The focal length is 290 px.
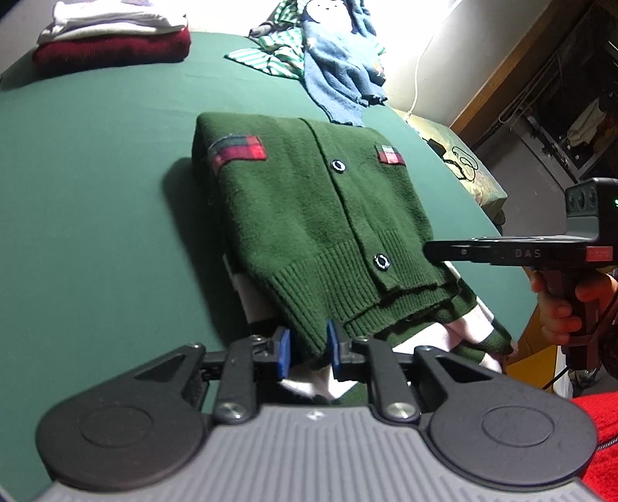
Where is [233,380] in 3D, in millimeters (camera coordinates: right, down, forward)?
(-24, 34, 72)

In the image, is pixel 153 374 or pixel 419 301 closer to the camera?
pixel 153 374

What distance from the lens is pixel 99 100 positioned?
0.221m

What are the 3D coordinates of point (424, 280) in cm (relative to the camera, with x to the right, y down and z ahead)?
(8.3, 1.8, 21.6)

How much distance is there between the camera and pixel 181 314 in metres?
0.156

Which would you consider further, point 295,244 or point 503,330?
point 503,330

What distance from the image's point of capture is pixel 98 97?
0.222 metres

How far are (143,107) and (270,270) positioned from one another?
25.4 cm

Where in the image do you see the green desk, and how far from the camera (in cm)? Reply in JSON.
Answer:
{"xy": [96, 193], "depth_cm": 16.8}

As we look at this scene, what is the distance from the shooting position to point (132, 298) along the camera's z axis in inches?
5.74

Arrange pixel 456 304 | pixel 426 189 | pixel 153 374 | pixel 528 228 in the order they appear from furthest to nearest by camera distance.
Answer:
pixel 528 228 > pixel 426 189 > pixel 456 304 > pixel 153 374

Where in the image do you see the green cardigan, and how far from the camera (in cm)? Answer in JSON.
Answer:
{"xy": [304, 209], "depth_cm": 19.2}

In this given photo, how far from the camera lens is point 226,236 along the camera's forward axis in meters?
0.178

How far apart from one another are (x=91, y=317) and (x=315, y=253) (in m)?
0.144

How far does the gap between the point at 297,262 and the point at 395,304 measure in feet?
0.254

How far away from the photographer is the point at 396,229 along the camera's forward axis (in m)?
0.226

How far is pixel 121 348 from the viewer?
12.7 cm

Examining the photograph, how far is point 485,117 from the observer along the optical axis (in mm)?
1278

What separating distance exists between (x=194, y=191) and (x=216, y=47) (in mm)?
415
